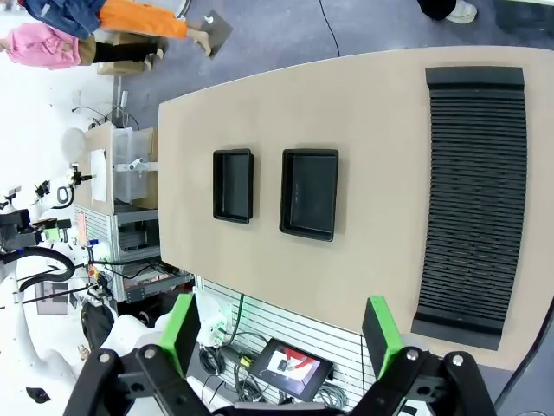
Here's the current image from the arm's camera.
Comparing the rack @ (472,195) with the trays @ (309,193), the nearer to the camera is the rack.
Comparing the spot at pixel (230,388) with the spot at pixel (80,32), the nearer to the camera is the spot at pixel (230,388).
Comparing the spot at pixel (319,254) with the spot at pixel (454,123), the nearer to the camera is the spot at pixel (454,123).
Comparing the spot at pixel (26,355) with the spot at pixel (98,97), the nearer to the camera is the spot at pixel (26,355).
